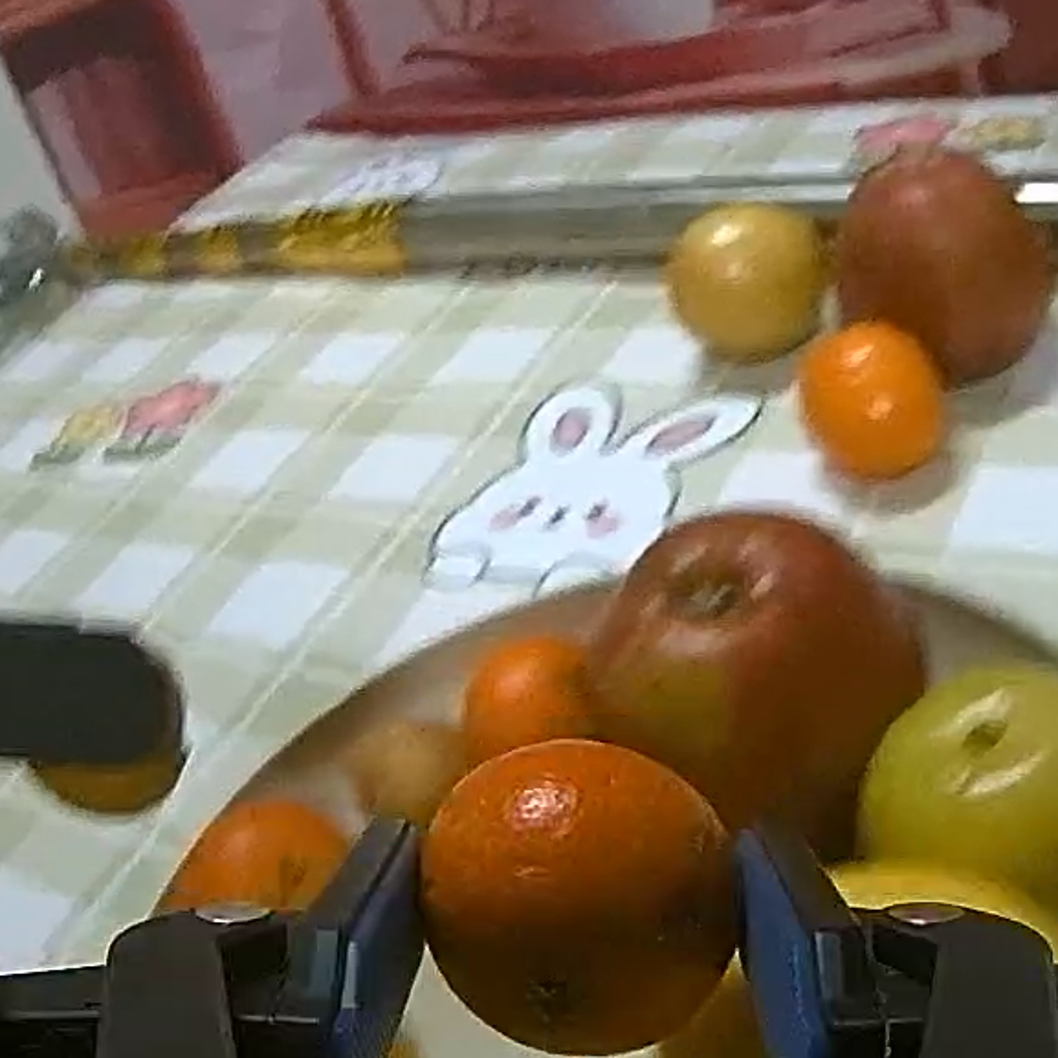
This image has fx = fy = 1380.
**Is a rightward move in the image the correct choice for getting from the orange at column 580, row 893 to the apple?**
Yes.

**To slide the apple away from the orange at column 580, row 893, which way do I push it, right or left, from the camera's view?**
Right.

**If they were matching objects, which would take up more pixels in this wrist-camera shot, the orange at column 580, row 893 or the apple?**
The orange.

